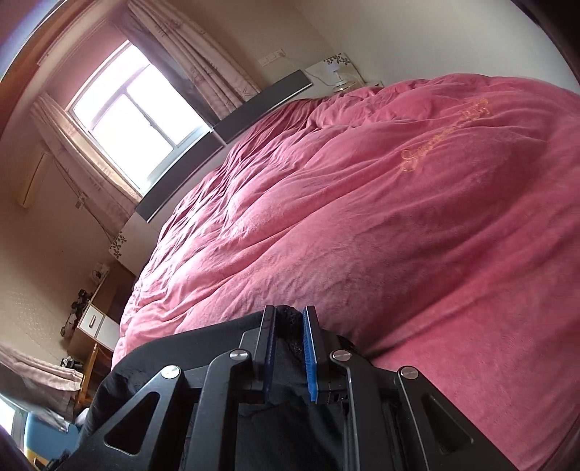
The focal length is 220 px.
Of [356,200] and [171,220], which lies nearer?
[356,200]

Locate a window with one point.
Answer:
[134, 115]

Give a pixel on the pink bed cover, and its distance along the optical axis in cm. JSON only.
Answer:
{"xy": [380, 217], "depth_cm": 24.2}

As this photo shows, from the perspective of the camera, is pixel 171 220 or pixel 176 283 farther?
pixel 171 220

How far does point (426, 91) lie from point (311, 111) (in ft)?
3.267

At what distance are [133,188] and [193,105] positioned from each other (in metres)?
0.914

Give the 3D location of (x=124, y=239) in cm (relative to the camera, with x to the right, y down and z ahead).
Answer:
(-157.1, -11.9, 173.4)

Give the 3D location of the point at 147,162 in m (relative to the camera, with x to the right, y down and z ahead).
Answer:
(-1.327, -0.857, 1.699)

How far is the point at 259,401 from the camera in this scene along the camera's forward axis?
0.065 meters

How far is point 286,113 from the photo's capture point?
1342 millimetres

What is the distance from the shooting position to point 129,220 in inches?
66.11

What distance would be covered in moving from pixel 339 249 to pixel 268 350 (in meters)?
0.184

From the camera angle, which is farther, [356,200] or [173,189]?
[173,189]

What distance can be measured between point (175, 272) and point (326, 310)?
1.882 feet

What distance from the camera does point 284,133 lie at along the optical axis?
3.657ft

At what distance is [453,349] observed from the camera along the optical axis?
0.129 m

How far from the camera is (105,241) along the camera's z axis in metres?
1.776

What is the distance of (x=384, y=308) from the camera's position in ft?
0.624

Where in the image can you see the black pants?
[286,347]

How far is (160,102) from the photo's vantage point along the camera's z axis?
146.6 cm
